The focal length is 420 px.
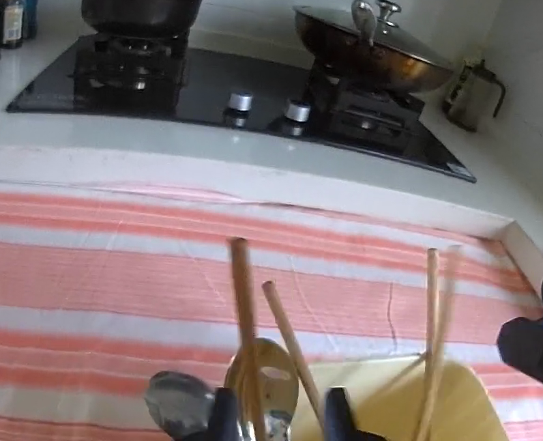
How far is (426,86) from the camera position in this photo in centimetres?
70.5

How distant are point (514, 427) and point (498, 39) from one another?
1016 millimetres

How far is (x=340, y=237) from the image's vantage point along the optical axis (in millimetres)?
520

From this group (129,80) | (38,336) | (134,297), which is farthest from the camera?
(129,80)

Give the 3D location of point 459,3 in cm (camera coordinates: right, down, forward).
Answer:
(48.7, -60.4, 94.4)

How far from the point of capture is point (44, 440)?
0.753 feet

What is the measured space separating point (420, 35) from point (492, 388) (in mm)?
926

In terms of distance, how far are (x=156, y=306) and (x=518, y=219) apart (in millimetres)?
587

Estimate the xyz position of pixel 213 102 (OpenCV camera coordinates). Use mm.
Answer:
(-87, -182, 628)

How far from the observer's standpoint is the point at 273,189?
52.1 centimetres

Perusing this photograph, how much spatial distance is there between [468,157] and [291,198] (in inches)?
19.02

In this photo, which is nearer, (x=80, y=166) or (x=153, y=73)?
(x=80, y=166)

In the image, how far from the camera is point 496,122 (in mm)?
960

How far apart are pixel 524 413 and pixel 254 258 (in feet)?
1.115

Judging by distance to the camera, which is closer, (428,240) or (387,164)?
(428,240)

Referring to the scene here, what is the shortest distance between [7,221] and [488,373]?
546 mm

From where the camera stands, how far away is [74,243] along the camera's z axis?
39.2 cm

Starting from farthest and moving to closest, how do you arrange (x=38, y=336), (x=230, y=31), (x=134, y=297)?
(x=230, y=31) → (x=134, y=297) → (x=38, y=336)

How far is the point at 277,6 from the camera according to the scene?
917 millimetres

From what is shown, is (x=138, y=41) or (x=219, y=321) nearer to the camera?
(x=219, y=321)

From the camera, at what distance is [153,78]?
0.644 meters

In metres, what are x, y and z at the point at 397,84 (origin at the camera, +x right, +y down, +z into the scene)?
(0.211, -0.238, 0.678)

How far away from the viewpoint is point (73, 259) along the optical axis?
14.75 inches
